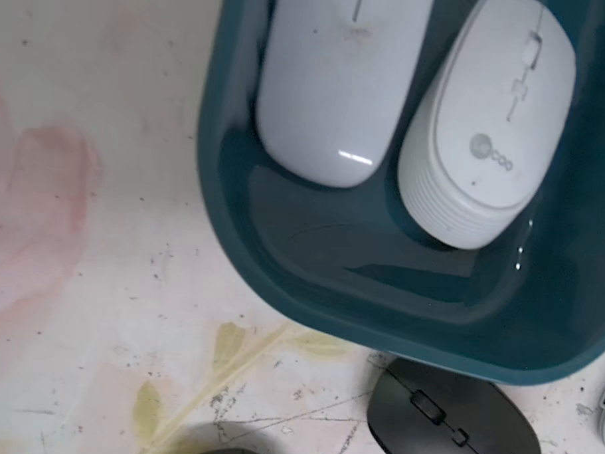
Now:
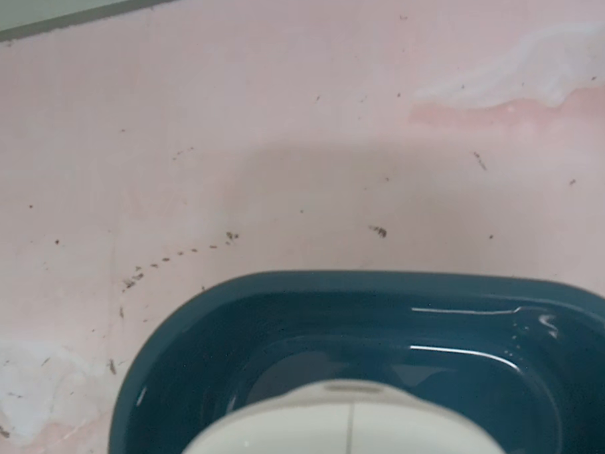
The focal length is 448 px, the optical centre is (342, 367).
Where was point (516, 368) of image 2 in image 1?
out of view
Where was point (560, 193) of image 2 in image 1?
out of view
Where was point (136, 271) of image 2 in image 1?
out of view
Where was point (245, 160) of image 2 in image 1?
out of view
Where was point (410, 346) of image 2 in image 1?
out of view
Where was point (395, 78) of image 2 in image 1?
out of view
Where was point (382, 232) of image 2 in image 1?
out of view
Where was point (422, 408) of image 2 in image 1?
moved
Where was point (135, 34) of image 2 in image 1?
out of view
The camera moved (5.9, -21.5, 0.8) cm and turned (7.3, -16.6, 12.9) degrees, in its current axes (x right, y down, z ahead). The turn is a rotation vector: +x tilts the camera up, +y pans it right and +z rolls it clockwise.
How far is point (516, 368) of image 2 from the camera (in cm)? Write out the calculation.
Same point in image 1: out of view, so can't triangulate
Estimated depth ≈ 17.7 cm
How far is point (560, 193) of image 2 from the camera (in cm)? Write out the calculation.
Same point in image 1: out of view, so can't triangulate
Estimated depth ≈ 18.2 cm
